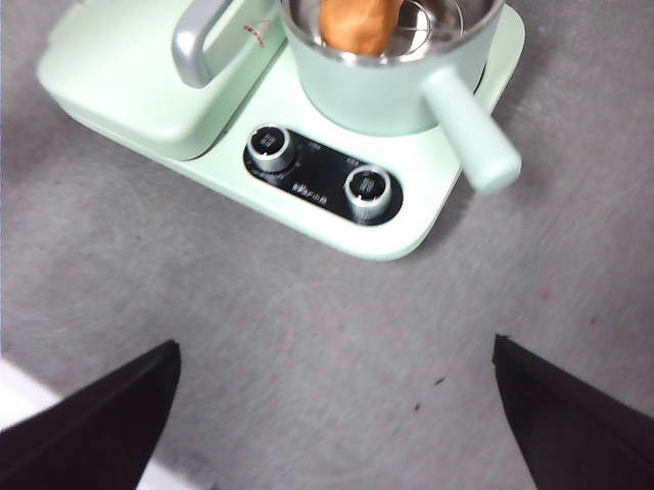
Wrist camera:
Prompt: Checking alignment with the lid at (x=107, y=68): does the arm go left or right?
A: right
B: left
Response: B

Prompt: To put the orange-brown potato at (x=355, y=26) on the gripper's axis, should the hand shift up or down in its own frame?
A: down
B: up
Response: B

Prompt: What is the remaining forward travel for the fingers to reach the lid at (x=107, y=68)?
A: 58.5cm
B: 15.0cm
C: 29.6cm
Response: C

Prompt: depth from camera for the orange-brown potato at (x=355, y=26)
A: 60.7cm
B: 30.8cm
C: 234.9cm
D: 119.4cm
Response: B

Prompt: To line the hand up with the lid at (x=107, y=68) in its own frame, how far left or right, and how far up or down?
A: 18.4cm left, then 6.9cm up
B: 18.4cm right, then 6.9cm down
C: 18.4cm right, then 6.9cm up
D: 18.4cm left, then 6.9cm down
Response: A

